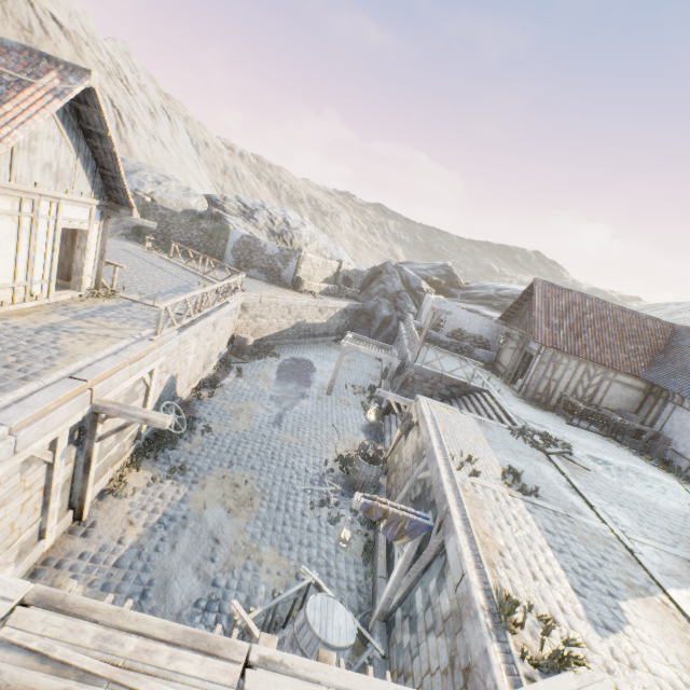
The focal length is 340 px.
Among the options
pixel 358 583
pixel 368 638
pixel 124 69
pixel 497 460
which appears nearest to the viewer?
pixel 368 638

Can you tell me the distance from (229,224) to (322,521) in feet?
76.5

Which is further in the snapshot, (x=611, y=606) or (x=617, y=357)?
(x=617, y=357)

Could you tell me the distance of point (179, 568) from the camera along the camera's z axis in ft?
24.3

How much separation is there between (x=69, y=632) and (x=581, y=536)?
8886 mm

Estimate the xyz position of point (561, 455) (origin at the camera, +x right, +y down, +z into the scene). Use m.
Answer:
(7.19, 3.67, 11.47)

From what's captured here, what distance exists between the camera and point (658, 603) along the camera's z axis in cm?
621

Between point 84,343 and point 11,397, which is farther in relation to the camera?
point 84,343

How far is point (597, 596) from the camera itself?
587cm

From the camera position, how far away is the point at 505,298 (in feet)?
117

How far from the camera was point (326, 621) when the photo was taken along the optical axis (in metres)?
5.48

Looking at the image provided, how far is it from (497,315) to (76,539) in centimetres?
3223

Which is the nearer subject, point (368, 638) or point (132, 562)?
point (368, 638)

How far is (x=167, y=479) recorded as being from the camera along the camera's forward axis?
957 cm

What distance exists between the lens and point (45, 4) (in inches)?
2030

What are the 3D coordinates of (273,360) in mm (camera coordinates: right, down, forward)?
(-4312, 940, 20750)

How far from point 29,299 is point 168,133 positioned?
86.3 m

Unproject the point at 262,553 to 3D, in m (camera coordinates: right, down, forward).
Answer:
(-2.00, 5.06, 8.37)

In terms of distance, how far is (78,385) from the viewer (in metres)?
6.55

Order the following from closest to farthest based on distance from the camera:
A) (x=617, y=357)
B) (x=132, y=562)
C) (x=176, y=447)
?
1. (x=132, y=562)
2. (x=176, y=447)
3. (x=617, y=357)

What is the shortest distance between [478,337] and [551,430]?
33.3 ft

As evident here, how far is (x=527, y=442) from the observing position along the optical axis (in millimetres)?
11961

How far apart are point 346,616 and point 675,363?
62.0ft
